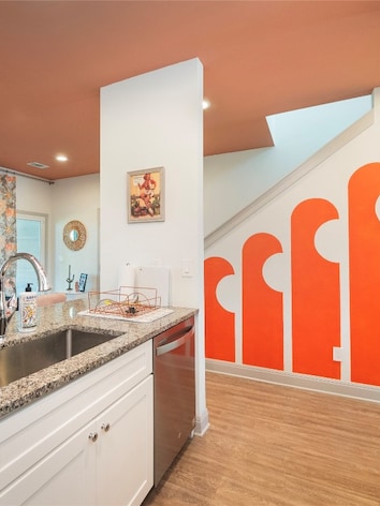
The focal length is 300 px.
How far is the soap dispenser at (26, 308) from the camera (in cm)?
150.6
